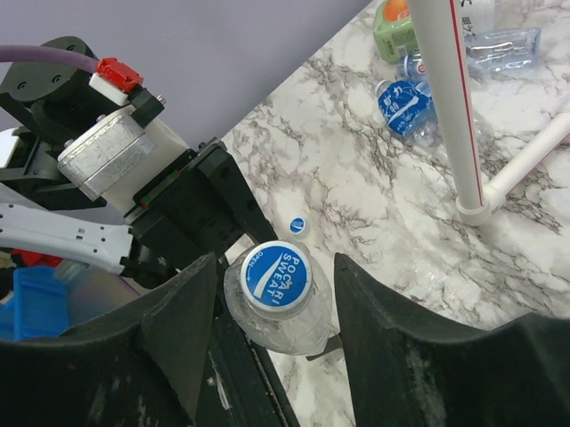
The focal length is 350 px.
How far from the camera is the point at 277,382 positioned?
0.47 m

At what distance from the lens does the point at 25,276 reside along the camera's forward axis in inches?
29.62

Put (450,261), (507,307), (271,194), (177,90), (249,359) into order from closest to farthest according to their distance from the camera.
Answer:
(507,307) < (450,261) < (249,359) < (271,194) < (177,90)

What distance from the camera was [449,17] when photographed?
0.606 ft

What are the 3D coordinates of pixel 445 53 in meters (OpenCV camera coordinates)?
(0.094, -0.096, 0.205)

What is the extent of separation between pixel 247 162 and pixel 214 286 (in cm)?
56.5

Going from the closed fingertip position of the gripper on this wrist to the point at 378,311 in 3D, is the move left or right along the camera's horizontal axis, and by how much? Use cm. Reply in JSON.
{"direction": "right", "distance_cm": 2.8}

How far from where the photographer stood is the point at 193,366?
0.11 metres

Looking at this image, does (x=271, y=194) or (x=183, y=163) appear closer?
(x=183, y=163)

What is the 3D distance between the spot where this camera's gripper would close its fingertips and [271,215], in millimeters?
451

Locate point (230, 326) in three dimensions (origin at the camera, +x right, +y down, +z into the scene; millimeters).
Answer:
(-90, 174, 548)

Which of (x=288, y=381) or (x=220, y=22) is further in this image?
(x=220, y=22)

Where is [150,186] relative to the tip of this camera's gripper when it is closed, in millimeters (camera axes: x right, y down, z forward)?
(-79, -38, 66)

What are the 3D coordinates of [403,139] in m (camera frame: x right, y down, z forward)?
(0.175, -0.117, 0.528)

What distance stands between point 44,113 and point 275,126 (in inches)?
19.92

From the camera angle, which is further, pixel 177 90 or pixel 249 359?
pixel 177 90

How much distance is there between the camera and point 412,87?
0.50 meters

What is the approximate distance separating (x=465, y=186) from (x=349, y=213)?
0.652 ft

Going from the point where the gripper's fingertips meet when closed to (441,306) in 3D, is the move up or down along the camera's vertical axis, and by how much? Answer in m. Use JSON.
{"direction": "down", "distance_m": 0.087}

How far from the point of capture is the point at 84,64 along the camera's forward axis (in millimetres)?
198

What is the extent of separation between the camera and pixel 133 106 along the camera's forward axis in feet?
0.58

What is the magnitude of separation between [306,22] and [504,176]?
1.686 ft

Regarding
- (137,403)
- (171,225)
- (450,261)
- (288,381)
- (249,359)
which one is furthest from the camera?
(249,359)

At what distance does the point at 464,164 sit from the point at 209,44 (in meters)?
0.54

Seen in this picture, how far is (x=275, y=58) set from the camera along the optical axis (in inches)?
28.84

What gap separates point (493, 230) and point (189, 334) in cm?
41.4

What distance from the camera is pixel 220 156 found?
0.721 feet
